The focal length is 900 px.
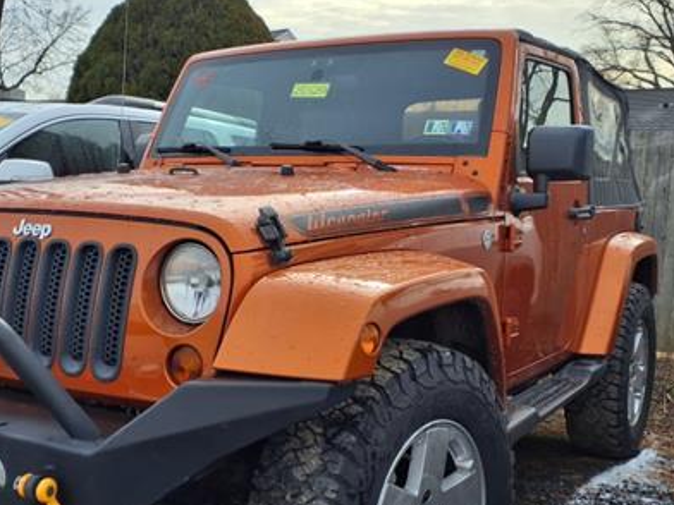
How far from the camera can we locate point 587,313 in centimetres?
437

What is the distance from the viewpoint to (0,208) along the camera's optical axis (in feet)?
8.47

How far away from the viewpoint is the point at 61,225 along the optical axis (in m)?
2.44

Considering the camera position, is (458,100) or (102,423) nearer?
(102,423)

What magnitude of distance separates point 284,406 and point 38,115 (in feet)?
12.5

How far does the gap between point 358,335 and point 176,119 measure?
7.36 ft

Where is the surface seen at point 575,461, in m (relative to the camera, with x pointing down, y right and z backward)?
(1.09, 1.24, -4.76)

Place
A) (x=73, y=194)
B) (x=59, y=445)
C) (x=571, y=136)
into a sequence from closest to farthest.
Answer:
(x=59, y=445) < (x=73, y=194) < (x=571, y=136)

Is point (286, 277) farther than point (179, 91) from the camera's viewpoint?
No

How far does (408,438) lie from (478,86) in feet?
5.39

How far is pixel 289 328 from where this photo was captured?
6.97ft

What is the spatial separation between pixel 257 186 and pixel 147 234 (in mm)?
643

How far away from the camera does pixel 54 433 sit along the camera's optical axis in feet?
6.92

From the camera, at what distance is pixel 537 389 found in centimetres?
377

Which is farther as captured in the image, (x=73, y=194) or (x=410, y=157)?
(x=410, y=157)

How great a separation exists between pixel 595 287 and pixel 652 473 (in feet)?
3.32

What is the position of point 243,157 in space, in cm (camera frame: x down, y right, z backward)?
(-38, -38, -360)

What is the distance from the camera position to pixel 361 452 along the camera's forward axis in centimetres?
220

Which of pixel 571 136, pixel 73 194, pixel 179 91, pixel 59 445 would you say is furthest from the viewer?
pixel 179 91

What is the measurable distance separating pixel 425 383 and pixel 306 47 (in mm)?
1908

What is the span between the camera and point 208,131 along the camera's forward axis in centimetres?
388

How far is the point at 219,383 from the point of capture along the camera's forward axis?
2058mm

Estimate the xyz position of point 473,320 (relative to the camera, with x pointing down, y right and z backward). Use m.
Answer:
(0.22, 0.44, -2.93)
